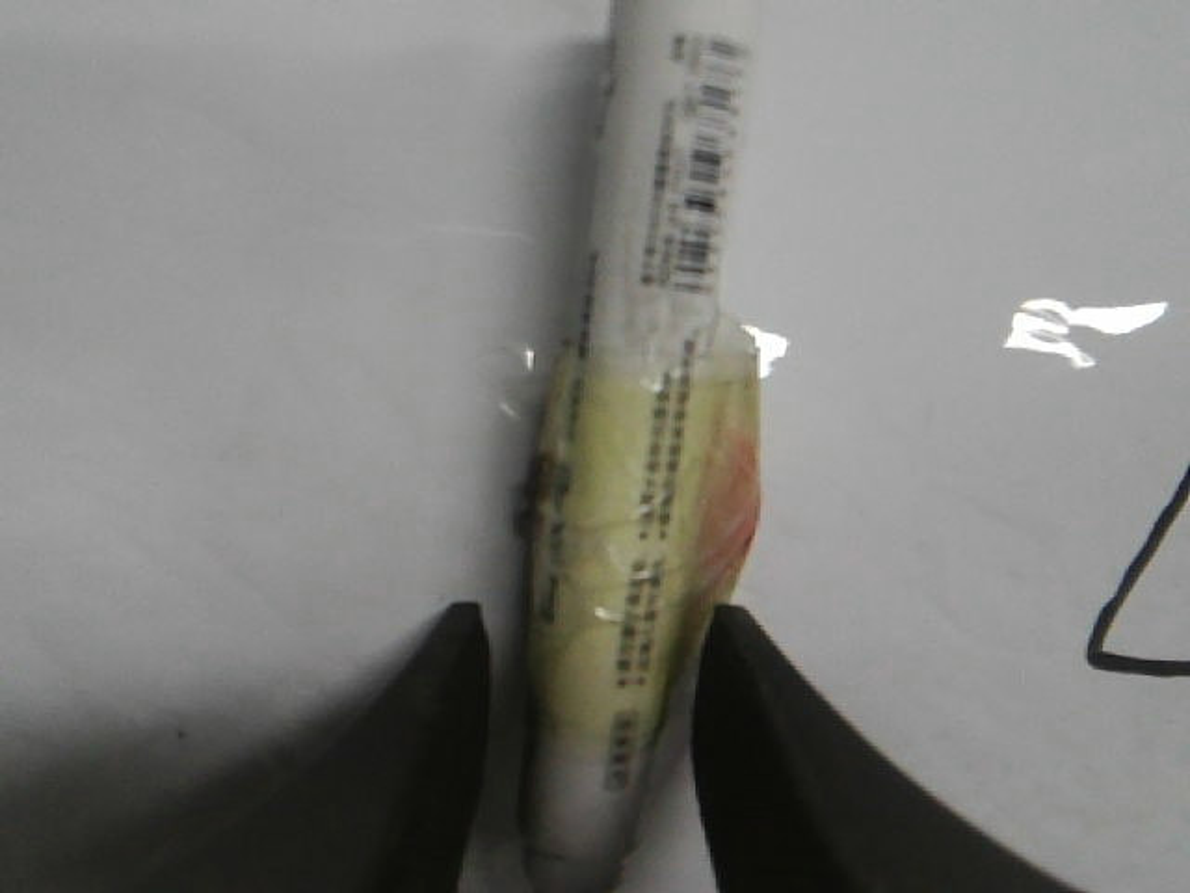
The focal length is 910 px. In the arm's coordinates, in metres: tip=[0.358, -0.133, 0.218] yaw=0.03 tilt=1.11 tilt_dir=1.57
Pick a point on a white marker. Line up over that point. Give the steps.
White marker: pixel (642, 467)
Where the gripper would land: (593, 670)
Error right in the image ~ 0.001 m
Error up in the image ~ 0.009 m
Image right, in the arm's axes = (cos(yaw), sin(yaw)) = (cos(0.03), sin(0.03)) = (1.000, 0.030)
Image up, in the arm's axes = (-sin(yaw), cos(yaw)) = (-0.030, 1.000)
Move = error right * image right + error up * image up = 0.001 * (1.000, 0.030) + 0.009 * (-0.030, 1.000) = (0.001, 0.009) m
Target = tip + move = (0.358, -0.133) + (0.001, 0.009) = (0.359, -0.124) m
Distance to move = sqrt(0.001**2 + 0.009**2) = 0.009 m
Already lined up (within 0.02 m)? 0.009 < 0.02, so yes
